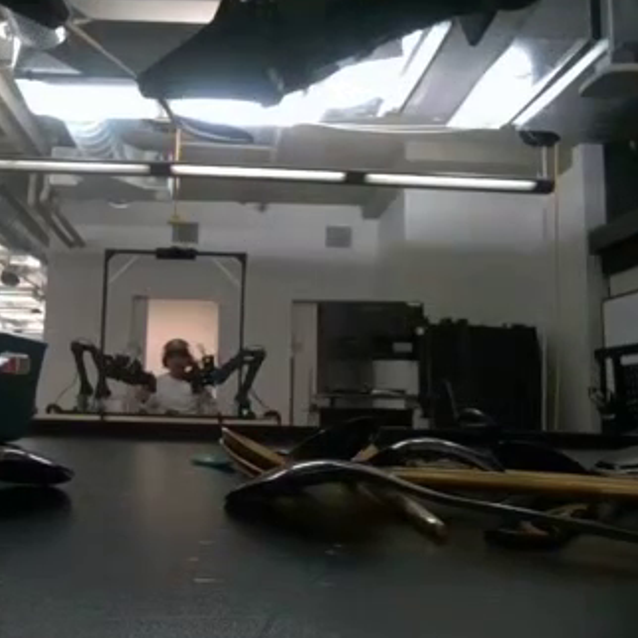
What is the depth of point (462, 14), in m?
0.401
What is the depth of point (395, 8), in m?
0.376
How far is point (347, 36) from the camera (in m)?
0.380
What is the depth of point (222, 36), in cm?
38.2
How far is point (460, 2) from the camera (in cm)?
38.6
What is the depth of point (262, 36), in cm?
36.3
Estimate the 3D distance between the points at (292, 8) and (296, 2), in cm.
0.3
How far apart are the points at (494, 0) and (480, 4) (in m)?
0.008
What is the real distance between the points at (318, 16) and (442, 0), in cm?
12.0
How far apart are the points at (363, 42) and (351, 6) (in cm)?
2.4
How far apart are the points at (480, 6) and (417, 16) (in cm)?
3.6
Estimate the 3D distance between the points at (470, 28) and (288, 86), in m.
0.121
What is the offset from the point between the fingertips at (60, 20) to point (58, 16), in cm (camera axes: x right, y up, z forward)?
0.1, -0.1, -0.7
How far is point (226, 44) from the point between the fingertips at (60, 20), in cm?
10.4
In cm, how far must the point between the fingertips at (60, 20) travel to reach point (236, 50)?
11.0
